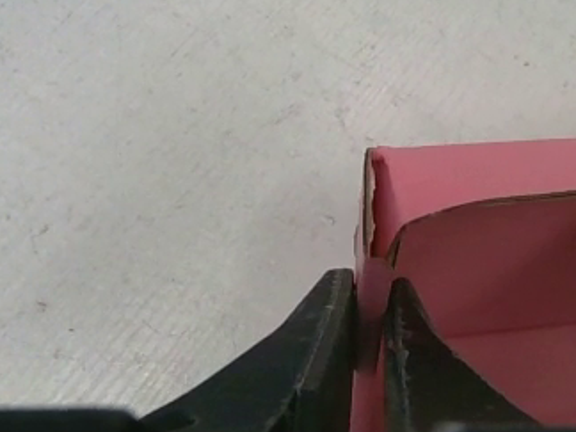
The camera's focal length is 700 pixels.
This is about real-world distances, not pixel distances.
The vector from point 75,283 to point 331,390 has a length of 99 mm.
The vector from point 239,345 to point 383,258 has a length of 64 mm.
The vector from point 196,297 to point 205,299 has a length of 2 mm.
